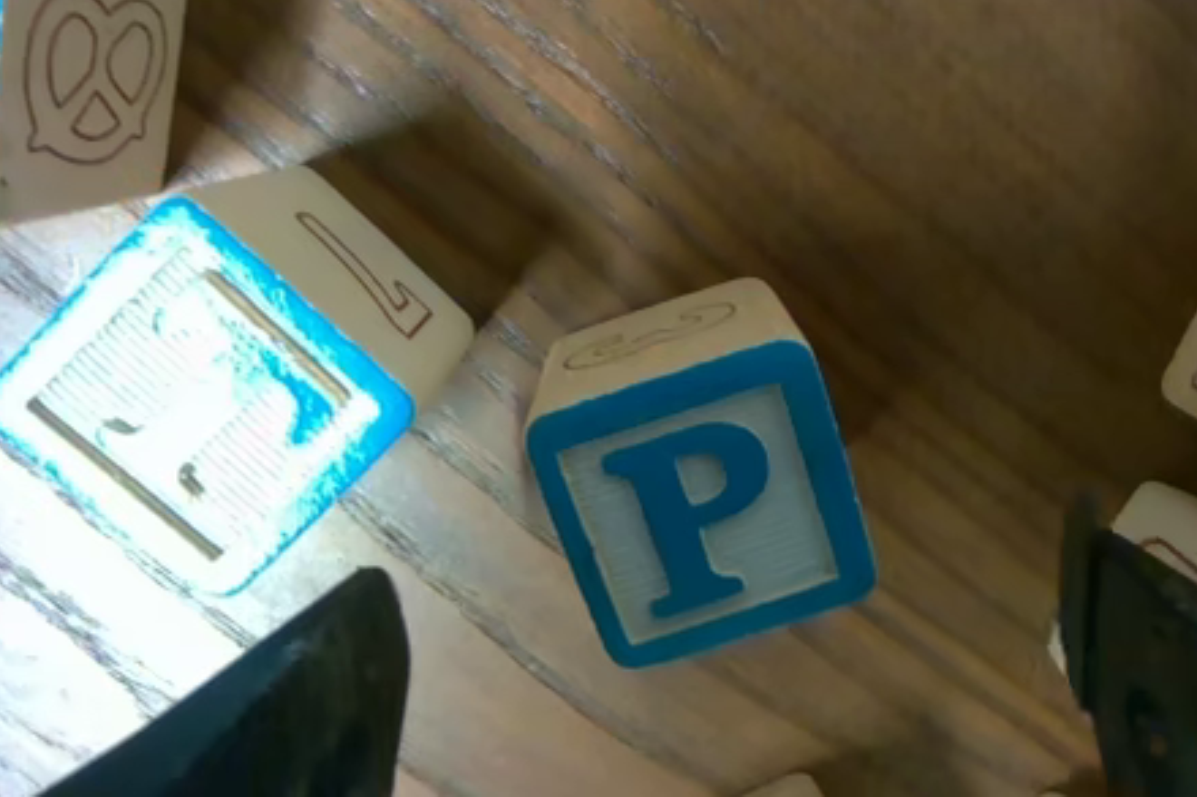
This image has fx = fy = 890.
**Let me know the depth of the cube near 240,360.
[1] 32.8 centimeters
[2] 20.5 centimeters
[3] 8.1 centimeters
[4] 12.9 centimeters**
[3] 8.1 centimeters

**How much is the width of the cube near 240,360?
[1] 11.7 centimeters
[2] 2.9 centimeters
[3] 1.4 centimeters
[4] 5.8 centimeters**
[2] 2.9 centimeters

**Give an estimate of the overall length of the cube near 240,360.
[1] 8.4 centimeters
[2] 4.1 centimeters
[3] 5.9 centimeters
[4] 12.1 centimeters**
[2] 4.1 centimeters

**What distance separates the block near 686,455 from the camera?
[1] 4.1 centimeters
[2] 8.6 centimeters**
[2] 8.6 centimeters

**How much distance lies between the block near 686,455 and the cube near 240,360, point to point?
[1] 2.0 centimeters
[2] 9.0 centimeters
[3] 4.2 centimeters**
[3] 4.2 centimeters

